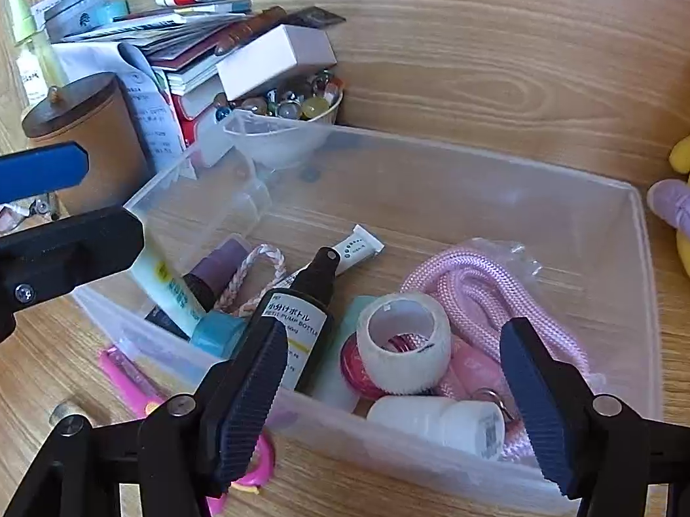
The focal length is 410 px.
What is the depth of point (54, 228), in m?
0.076
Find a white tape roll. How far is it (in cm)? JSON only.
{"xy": [411, 312], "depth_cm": 16.3}
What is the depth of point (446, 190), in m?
0.237
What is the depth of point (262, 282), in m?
0.240
